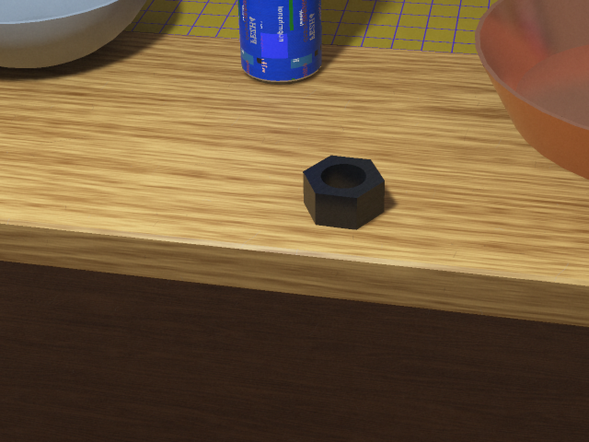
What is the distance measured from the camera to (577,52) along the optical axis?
2.444ft

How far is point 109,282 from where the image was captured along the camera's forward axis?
164.1 cm

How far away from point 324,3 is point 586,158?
28.8 cm

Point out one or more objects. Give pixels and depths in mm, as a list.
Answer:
- nut (343,202): 584 mm

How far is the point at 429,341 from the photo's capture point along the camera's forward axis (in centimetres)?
151.9

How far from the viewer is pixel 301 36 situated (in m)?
0.707

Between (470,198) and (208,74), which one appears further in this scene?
(208,74)

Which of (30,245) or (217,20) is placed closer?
(30,245)

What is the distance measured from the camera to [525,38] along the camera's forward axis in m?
0.728

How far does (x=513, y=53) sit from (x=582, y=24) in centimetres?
7.0

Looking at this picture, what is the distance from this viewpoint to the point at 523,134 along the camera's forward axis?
657 mm

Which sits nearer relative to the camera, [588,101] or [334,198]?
[334,198]

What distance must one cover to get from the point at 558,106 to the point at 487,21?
0.068 metres

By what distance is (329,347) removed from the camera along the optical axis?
1513 mm

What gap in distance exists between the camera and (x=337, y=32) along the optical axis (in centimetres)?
78.8

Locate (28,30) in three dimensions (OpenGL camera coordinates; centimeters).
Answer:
(-16.3, 11.6, -69.0)

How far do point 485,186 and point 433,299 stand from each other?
0.083 meters

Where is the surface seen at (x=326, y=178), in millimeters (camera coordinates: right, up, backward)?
(17, 23, -609)
